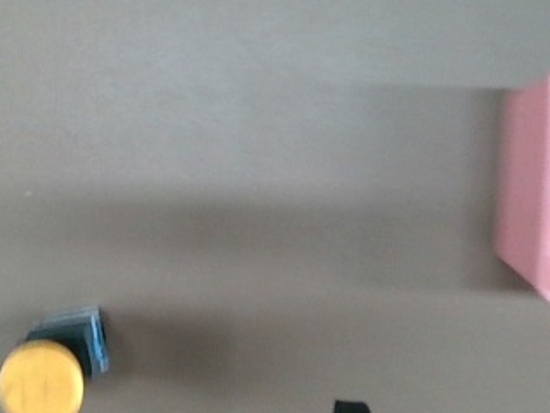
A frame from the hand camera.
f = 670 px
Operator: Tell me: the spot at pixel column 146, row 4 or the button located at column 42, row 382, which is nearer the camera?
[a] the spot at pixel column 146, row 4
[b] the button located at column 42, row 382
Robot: b
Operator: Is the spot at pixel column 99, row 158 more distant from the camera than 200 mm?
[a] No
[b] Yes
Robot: b
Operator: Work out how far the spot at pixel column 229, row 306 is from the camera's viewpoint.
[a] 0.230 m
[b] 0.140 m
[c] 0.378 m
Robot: c
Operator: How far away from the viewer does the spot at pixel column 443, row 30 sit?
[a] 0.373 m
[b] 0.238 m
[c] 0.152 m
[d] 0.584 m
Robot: a
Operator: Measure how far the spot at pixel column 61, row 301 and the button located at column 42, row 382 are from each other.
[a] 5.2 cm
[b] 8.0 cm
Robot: b
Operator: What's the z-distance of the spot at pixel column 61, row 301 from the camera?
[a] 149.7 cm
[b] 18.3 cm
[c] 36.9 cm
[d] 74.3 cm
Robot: c
